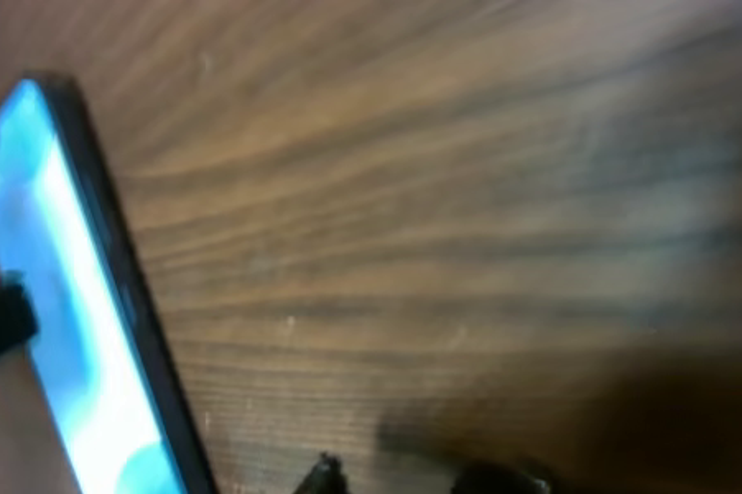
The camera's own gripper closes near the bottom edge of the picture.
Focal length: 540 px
Question: Estimate the left/right move needed to align the gripper with the phone.
a) right by 10 cm
b) left by 10 cm
Answer: b

Question: How far forward along the approach axis does the phone sit relative to the gripper's fingertips?
a) 10 cm
b) 7 cm
c) 5 cm
Answer: b

Question: In the wrist-mounted camera's frame, is an up or a down shift needed to point at the phone?
a) up
b) down
Answer: a

